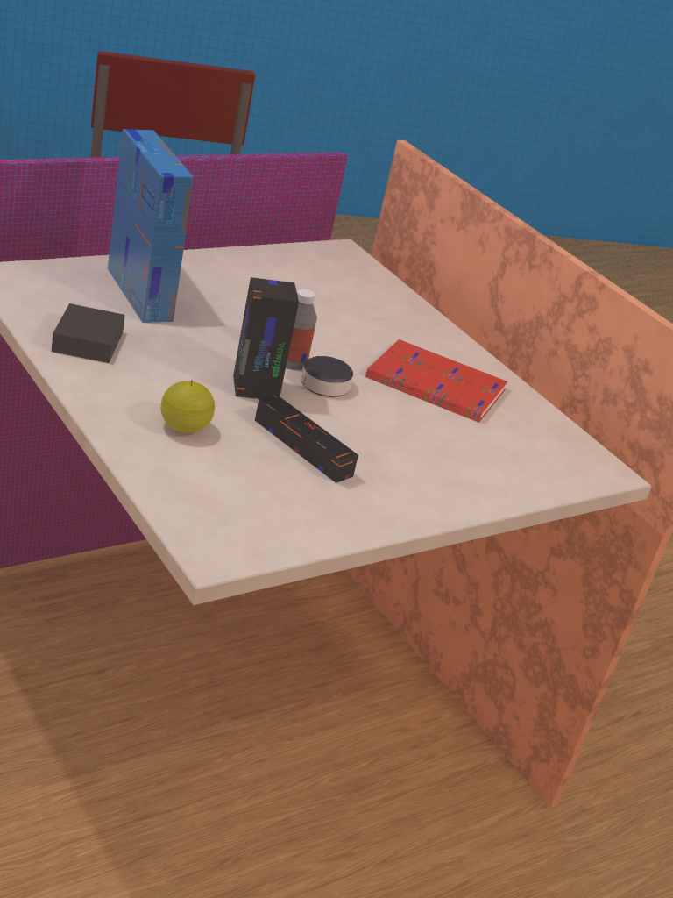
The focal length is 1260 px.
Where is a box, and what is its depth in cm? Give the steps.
Location: (149, 224)
Edge pixels: (140, 317), (159, 138)
Span in the image = sqrt((159 - 140)^2 + (317 - 138)^2) = 180 px
True span: about 31.2 cm
Depth = focal length * true span / span in the image = 1260 * 31.2 / 180 = 218.4 cm
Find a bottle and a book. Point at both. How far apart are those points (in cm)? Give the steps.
Bottle: pixel (302, 331), depth: about 212.9 cm
Book: pixel (437, 380), depth: about 220.4 cm
Gap across the image: about 24.6 cm
Depth gap = 220.4 - 212.9 = 7.5 cm
Straight-line distance = sqrt(gap across the image^2 + depth gap^2) = sqrt(24.6^2 + 7.5^2) = 25.7 cm
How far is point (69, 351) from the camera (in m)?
2.057
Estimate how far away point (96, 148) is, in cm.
341.2
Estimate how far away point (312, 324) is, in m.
2.130
